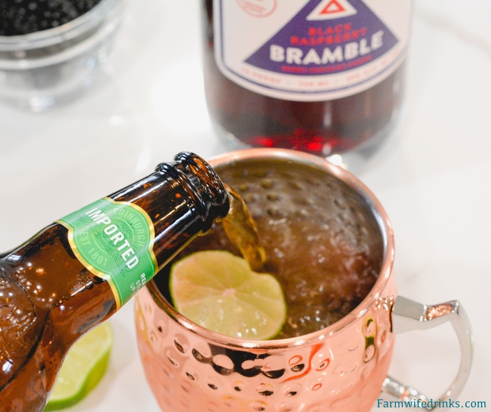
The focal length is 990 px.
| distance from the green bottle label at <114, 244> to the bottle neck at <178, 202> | 3 cm. |
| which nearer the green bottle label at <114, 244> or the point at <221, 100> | The green bottle label at <114, 244>. |
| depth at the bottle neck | 33 cm. |
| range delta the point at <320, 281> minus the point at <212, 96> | -8 cm. |
